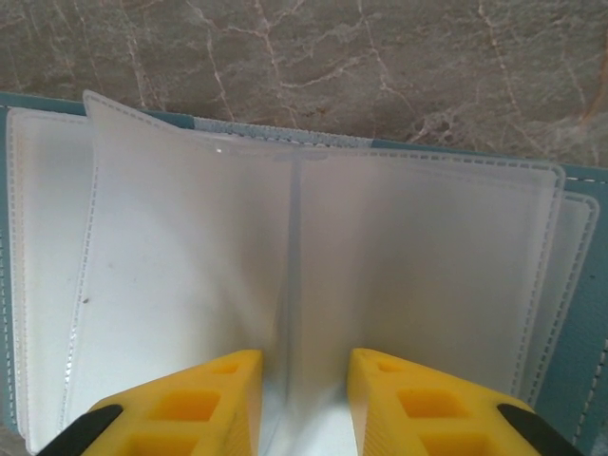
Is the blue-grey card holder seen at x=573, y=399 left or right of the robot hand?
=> Right, as far as I can tell.
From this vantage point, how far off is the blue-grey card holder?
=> 7.8 cm or so.
